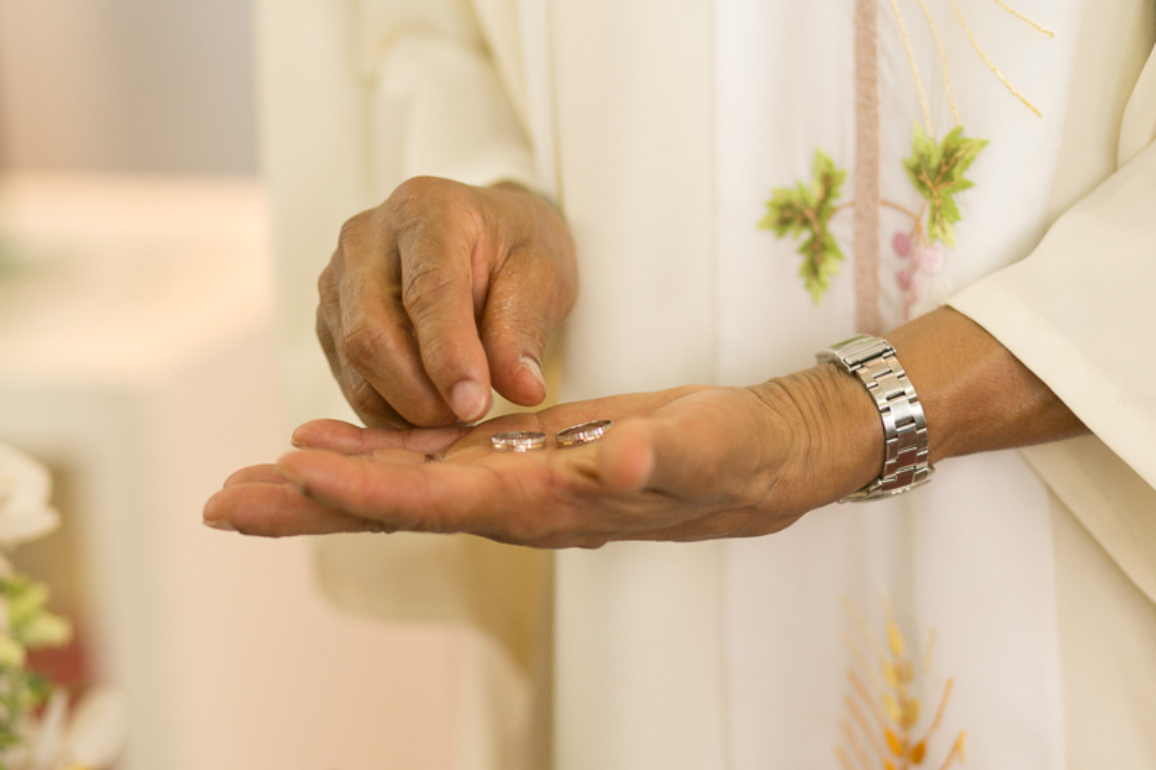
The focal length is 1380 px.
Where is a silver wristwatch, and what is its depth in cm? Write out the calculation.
Pixel: (890, 411)
Edge pixels: (864, 335), (909, 488)
Size in pixels = √((909 - 864)² + (488 - 335)²) = 159 px
True size ≈ 4.6 cm
Depth = focal length · true size / size in pixels = 1380 · 4.6 / 159 = 39.9 cm
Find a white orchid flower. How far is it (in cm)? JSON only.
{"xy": [73, 760], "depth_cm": 44.6}
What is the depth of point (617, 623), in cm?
45.4
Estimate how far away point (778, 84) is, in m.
0.435
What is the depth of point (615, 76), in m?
0.437
